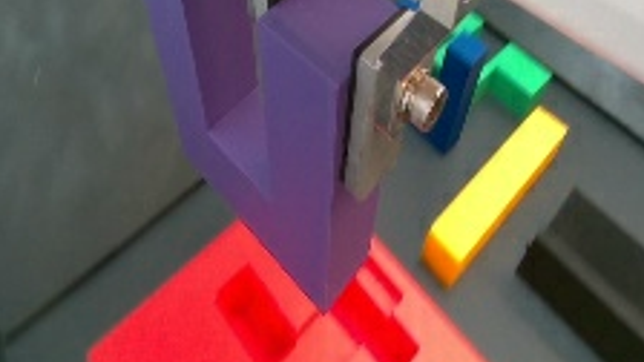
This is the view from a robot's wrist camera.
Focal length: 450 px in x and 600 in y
Operator: Which side, left or right, should the arm veer to avoid clipping the yellow bar?
Robot: left
Operator: Want the yellow bar farther from the image centre? Push it from which side, right or left?
Robot: left
Operator: In a y-up frame laid over the photo, is the y component of the offset vector from the yellow bar toward the blue block seen at x=464, y=56 negative or positive?
Robot: positive
Operator: If the camera panned right, would the blue block seen at x=464, y=56's distance from the centre of the view grow?
Robot: no
